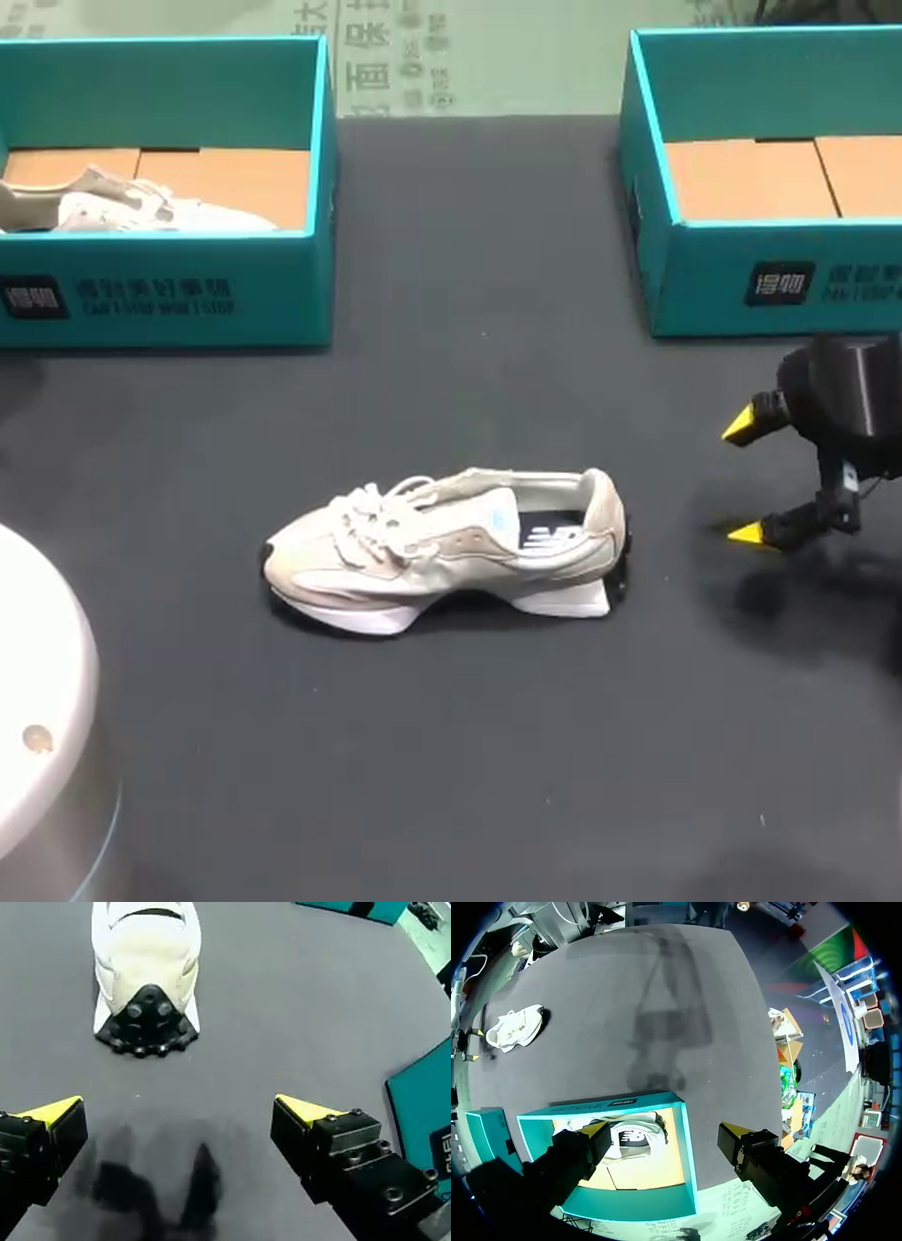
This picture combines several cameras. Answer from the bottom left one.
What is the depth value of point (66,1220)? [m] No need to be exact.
0.16 m
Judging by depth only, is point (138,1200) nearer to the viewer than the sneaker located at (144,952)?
no
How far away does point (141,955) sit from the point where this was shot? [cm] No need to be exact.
14 cm
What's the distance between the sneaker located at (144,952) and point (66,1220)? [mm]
200 mm
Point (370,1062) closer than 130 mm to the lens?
no
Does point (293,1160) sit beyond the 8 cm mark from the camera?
yes
